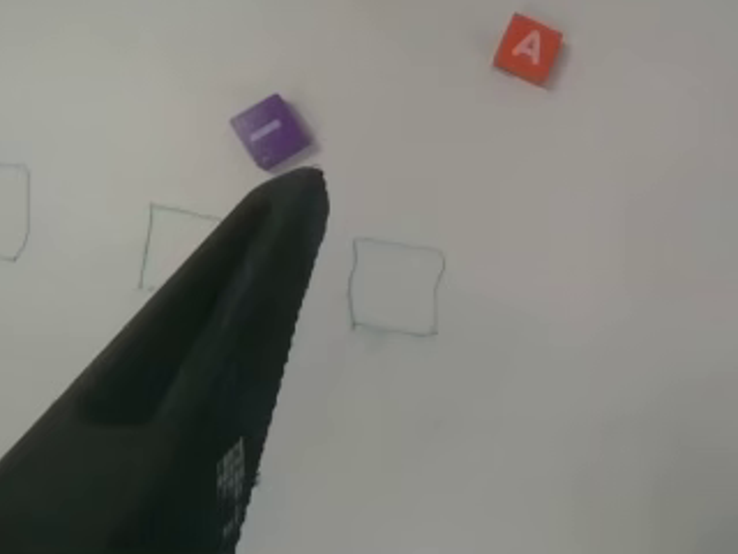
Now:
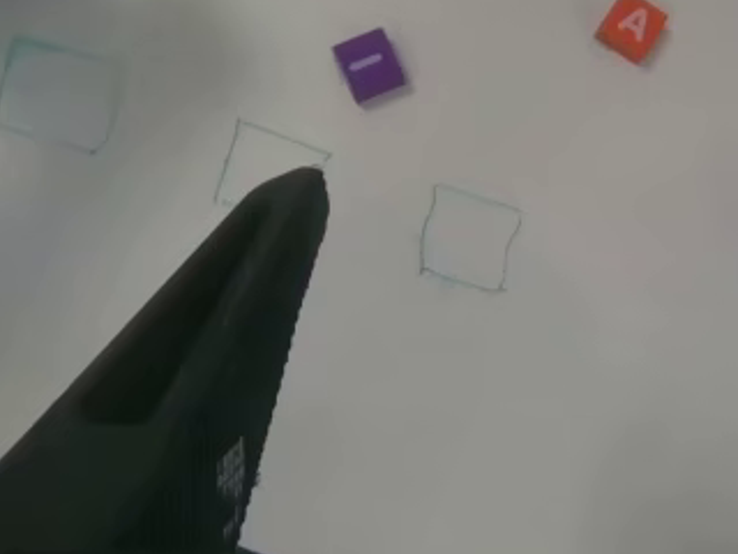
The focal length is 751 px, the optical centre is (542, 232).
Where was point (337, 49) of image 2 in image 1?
[236, 121]
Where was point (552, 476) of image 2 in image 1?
[509, 509]
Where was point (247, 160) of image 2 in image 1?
[164, 244]
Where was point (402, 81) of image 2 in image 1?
[306, 142]
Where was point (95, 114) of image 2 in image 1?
[9, 221]
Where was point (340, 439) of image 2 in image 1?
[294, 503]
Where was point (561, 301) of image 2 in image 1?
[494, 335]
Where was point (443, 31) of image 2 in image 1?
[340, 84]
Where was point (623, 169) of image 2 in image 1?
[539, 194]
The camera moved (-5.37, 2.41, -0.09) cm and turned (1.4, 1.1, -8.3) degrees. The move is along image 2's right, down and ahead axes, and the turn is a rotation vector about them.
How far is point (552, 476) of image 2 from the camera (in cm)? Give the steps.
Same point in image 1: (509, 509)
Lens distortion: small
Without the rotation = (509, 509) rotated by (-1.4, -1.1, 8.3) degrees = (453, 522)
Shift in x = 453 - 552 = -99 px
Pixels from centre = 453 - 542 = -89 px
Depth = (focal length * move right - pixels from centre * move ahead) / shift = (751 * (-5.37) - (-89) * (-0.09)) / (-99) = (-4032.87 - 8.01) / (-99) = -4040.88 / (-99) = 40.8 cm
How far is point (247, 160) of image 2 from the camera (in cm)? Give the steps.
Same point in image 1: (164, 244)
Lens distortion: small
Without the rotation = (164, 244) rotated by (-1.4, -1.1, 8.3) degrees = (147, 206)
Shift in x = 147 - 247 = -100 px
Pixels from centre = 147 - 542 = -395 px
Depth = (focal length * move right - pixels from centre * move ahead) / shift = (751 * (-5.37) - (-395) * (-0.09)) / (-100) = (-4032.87 - 35.55) / (-100) = -4068.42 / (-100) = 40.7 cm
